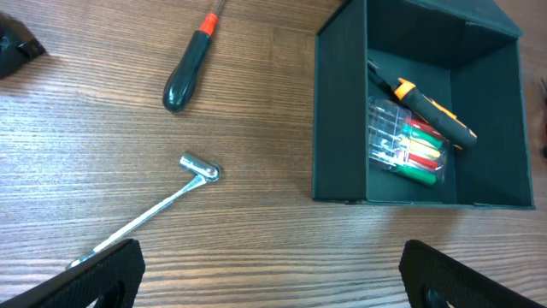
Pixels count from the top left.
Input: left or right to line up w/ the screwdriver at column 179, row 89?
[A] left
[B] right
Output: [A] left
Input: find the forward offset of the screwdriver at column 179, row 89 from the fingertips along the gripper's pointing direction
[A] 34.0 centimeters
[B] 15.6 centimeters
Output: [B] 15.6 centimeters
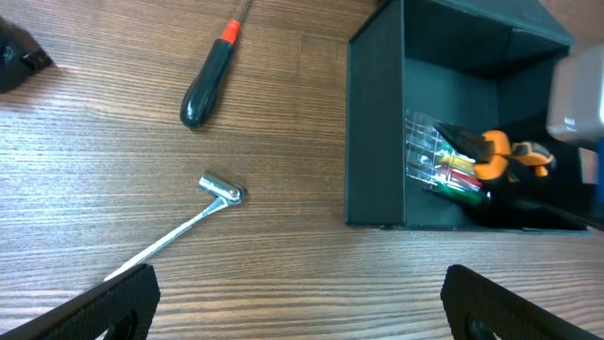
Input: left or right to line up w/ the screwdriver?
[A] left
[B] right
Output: [A] left
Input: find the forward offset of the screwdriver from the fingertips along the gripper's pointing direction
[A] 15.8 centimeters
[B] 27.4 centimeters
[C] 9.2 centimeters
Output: [A] 15.8 centimeters
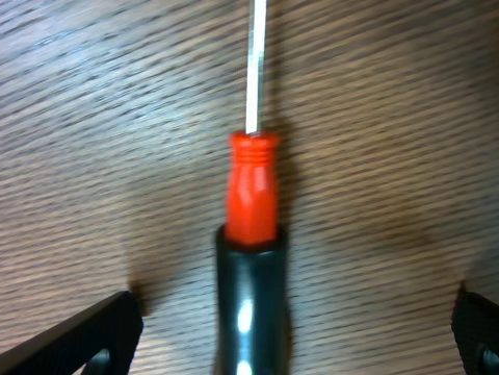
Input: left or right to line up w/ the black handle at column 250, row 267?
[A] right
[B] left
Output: [B] left
